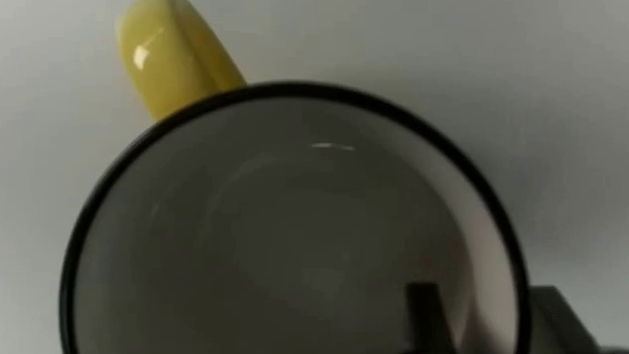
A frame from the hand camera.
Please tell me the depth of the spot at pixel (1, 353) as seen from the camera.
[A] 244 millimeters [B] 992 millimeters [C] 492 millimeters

[A] 244 millimeters

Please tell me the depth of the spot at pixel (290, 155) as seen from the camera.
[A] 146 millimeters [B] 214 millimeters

[B] 214 millimeters

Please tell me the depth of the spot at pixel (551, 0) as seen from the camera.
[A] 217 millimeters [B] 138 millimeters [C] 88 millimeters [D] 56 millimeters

[A] 217 millimeters

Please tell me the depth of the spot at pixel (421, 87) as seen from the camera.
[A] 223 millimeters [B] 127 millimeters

[A] 223 millimeters

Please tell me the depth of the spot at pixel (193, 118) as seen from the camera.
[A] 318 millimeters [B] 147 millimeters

[B] 147 millimeters

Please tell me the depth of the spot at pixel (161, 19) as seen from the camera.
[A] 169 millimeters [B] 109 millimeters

[A] 169 millimeters

